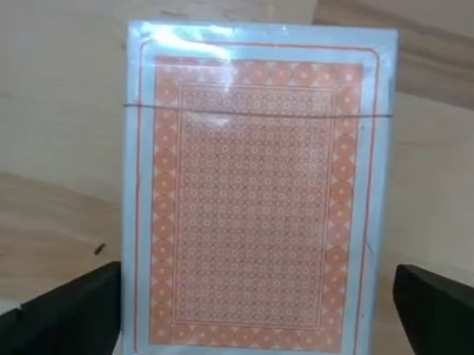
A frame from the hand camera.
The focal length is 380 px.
Operator: Looking through the gripper camera, what's the vertical distance between the gripper's aim line and the playing card near x=255, y=201, in metres?
Robot: 0.025 m up
Operator: What's the lateral misalignment of the playing card near x=255, y=201 relative to the jaws, in metres?
Robot: 0.003 m to the left
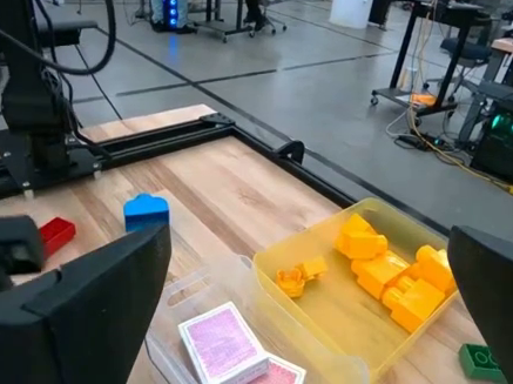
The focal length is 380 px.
Operator: Looking through the gripper camera, what's the vertical distance between the gripper's aim line and the tray near x=288, y=260, in metres?
Robot: 0.230 m down
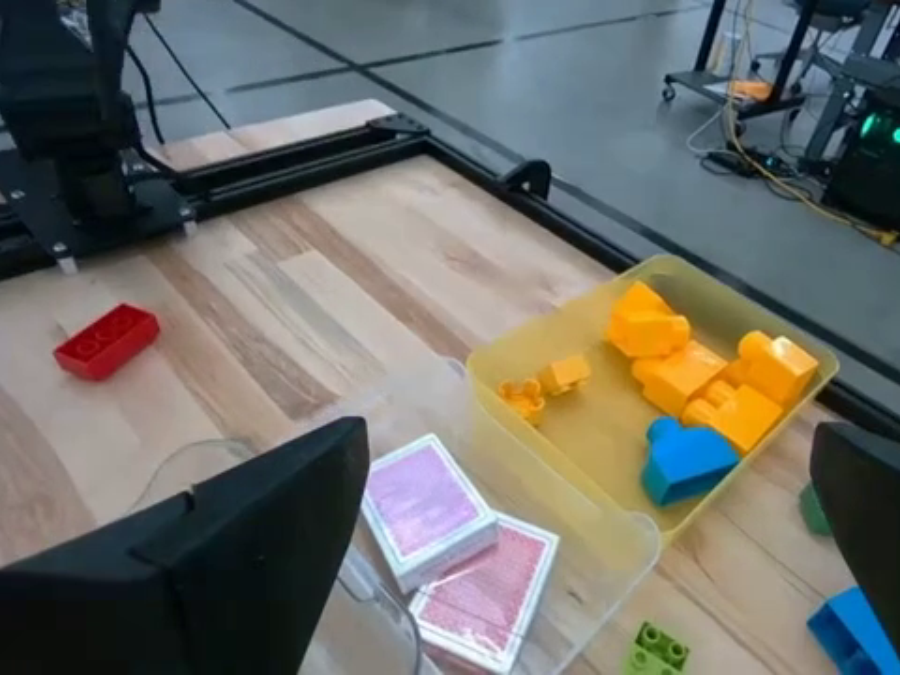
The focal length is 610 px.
Operator: Looking through the gripper camera, what's the vertical distance between the gripper's aim line and the cards, in metres?
Robot: 0.173 m down
